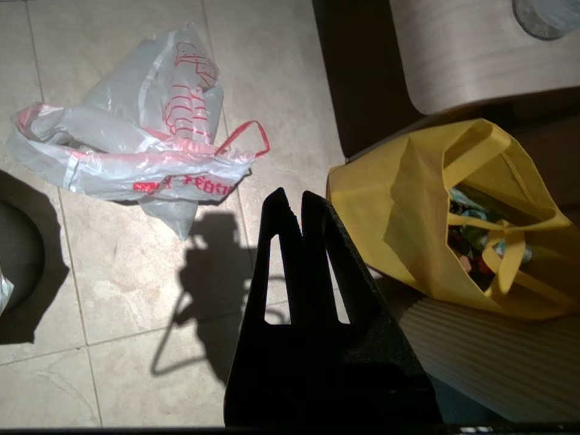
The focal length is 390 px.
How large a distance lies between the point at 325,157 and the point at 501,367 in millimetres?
458

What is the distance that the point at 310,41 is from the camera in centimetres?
75.2

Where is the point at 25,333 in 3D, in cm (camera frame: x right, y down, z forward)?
(-44.5, 19.5, 62.4)

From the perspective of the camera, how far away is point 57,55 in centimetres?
61.1

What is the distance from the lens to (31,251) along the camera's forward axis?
0.59 metres

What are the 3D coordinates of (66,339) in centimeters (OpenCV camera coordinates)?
(-38.3, 20.9, 63.9)

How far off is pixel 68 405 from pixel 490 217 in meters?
0.74

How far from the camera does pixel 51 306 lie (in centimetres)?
63.6

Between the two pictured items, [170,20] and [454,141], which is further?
[170,20]

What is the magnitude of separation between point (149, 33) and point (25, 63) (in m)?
0.20

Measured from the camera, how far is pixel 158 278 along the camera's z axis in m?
0.68

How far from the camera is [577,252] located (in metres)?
0.53

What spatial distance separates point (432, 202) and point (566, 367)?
211 millimetres

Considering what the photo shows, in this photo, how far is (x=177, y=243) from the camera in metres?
0.69

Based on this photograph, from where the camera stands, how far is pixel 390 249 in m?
0.65

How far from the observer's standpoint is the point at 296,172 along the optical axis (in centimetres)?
75.0

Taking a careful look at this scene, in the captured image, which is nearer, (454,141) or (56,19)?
(454,141)

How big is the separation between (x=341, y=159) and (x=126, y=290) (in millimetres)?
470

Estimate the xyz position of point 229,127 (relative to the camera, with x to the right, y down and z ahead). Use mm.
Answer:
(-113, -168, 719)

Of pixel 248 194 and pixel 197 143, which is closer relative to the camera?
pixel 197 143

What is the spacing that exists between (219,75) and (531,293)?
574 mm
